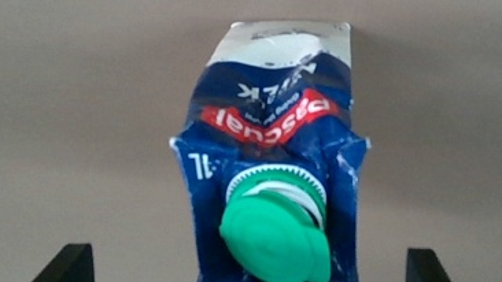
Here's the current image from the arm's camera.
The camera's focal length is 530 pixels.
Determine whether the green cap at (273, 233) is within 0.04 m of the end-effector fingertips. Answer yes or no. yes
